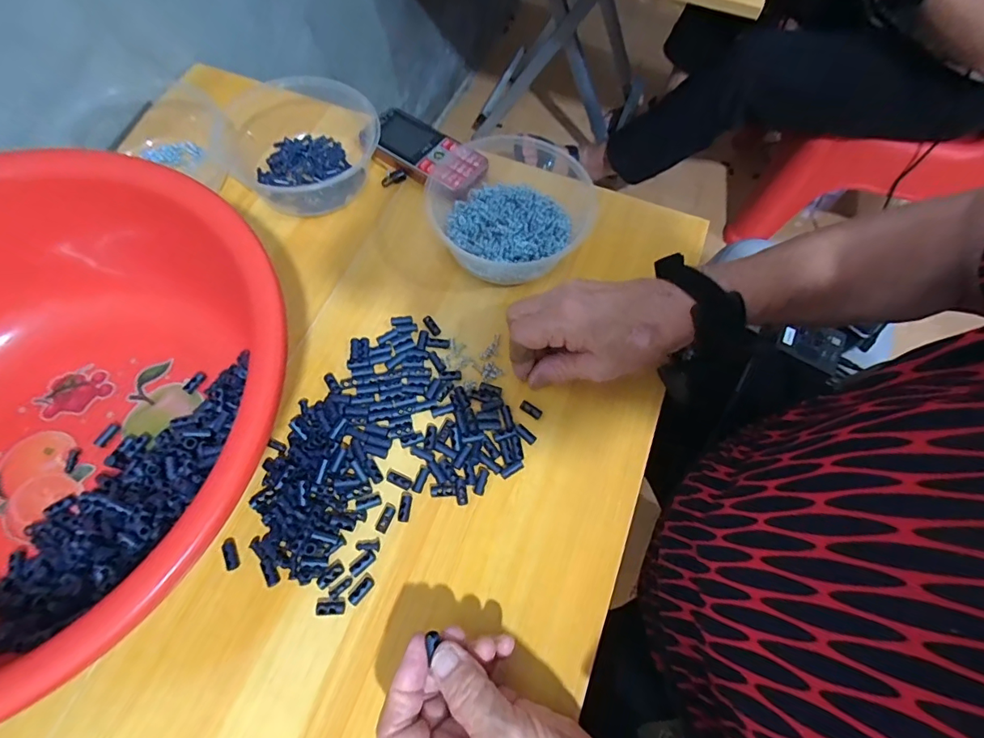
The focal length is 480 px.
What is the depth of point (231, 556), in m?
0.330
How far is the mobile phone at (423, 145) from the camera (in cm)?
48.5
